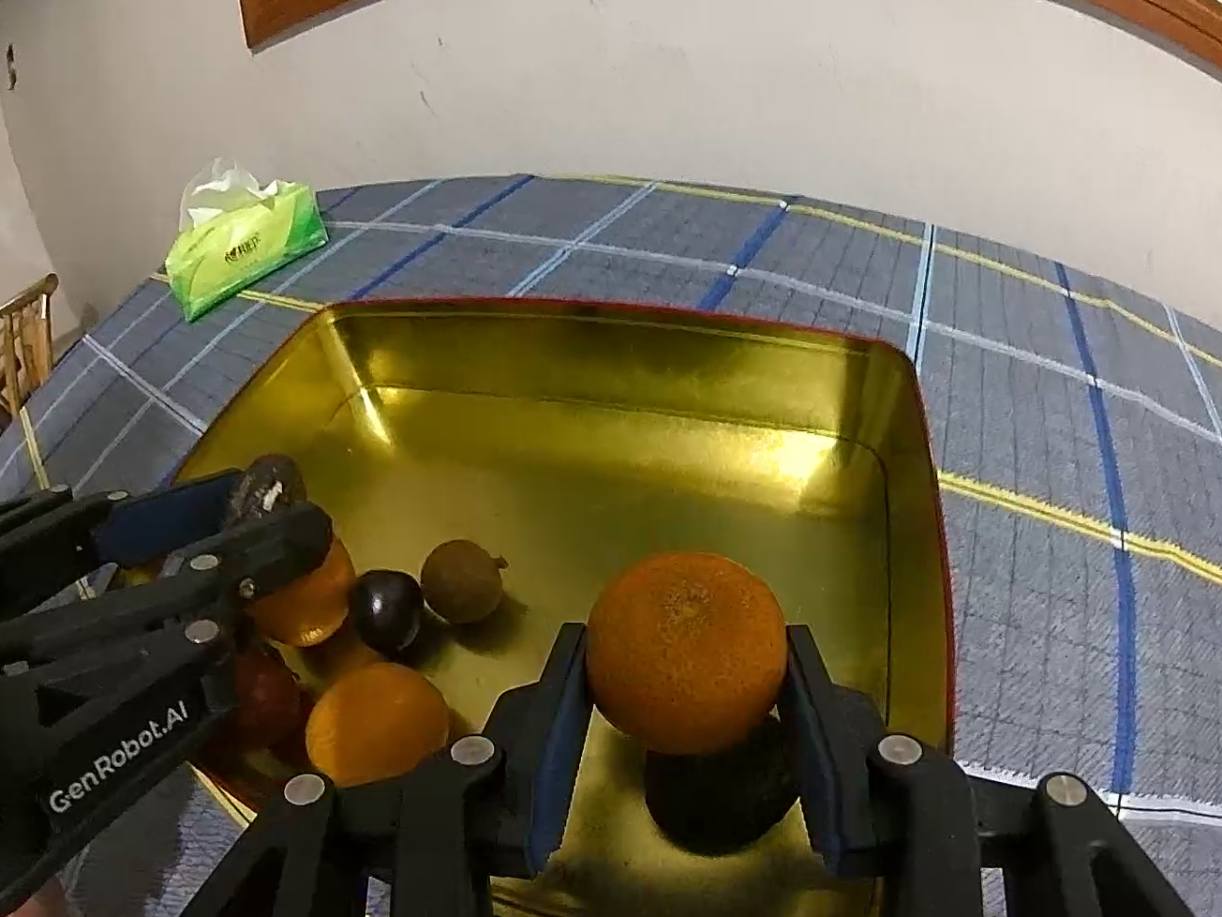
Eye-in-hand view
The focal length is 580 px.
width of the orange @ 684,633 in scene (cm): 4
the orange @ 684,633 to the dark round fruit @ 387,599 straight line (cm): 10
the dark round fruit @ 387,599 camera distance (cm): 15
